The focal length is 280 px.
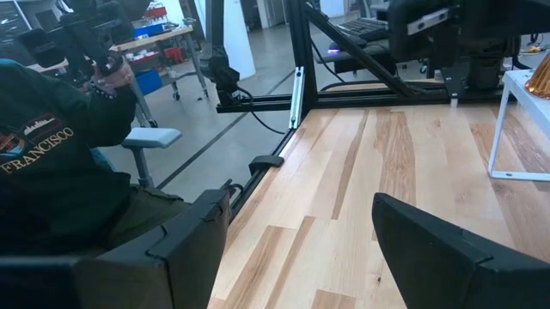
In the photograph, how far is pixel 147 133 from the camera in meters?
0.814

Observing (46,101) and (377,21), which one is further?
(377,21)

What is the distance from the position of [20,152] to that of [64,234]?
204mm

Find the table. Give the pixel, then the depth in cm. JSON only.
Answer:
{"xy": [309, 189], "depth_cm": 41.8}

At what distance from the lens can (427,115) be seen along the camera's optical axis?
0.549m

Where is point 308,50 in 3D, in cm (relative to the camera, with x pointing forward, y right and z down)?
(64.0, 7.6, -24.4)

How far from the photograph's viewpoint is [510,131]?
446 mm

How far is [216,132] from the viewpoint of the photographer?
9.331 feet

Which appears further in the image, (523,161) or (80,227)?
(80,227)

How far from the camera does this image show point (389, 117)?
57.5 centimetres

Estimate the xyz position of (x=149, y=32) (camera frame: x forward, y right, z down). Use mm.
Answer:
(3349, -1514, -1500)

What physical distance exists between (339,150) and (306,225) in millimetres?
188

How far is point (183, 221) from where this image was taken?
7.8cm

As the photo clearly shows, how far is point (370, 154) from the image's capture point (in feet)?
1.529

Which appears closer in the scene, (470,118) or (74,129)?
(470,118)

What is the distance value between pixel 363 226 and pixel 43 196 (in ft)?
2.062

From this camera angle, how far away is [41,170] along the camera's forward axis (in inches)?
21.84

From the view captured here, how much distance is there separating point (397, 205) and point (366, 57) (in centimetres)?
58.1
